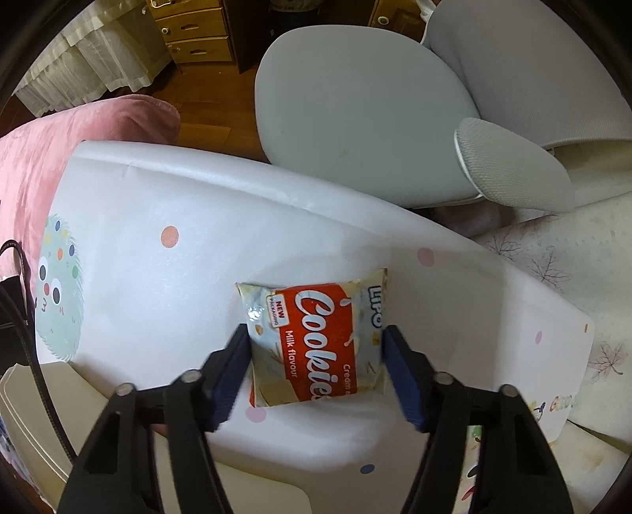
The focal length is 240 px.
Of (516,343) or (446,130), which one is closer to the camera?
(516,343)

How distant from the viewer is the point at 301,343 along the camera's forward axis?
0.353 ft

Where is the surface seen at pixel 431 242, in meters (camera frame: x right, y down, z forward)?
(0.068, -0.015, 0.130)

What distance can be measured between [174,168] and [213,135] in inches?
32.84

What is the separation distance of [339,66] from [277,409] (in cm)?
50.7

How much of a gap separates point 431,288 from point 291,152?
0.292m

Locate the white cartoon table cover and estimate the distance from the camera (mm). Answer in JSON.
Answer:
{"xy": [157, 276], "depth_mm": 117}

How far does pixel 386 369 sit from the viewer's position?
111mm

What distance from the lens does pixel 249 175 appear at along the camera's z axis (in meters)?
0.124

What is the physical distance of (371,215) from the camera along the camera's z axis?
0.419 ft

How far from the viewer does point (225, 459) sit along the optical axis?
0.375 feet

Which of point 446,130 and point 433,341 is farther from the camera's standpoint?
point 446,130

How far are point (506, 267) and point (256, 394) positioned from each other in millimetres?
182

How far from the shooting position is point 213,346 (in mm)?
118

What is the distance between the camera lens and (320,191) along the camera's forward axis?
0.127 meters

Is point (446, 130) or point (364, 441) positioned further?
point (446, 130)

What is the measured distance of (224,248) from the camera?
12.0 centimetres

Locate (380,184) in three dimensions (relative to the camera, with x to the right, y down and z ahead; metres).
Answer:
(0.096, -0.123, 0.334)
